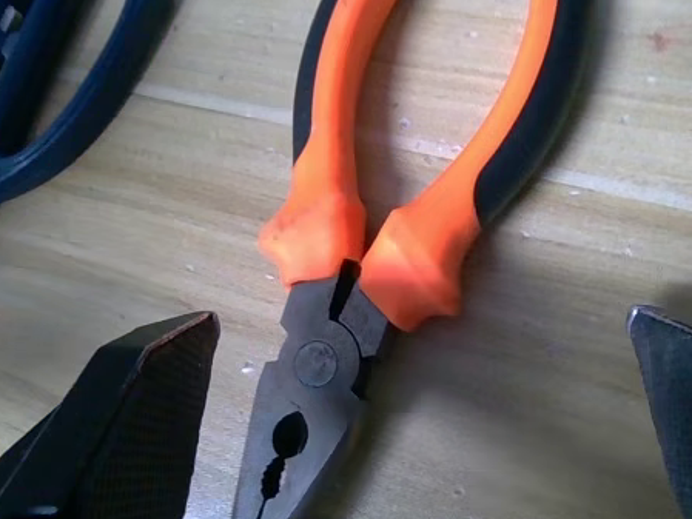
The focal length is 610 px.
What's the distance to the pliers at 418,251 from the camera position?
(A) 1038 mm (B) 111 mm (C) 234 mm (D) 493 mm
B
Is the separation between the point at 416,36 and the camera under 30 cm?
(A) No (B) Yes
B
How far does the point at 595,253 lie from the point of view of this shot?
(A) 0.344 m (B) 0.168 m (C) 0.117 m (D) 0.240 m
C
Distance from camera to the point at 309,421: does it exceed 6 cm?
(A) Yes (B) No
A
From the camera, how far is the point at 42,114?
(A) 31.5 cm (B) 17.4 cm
B
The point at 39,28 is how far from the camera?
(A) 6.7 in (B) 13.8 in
A
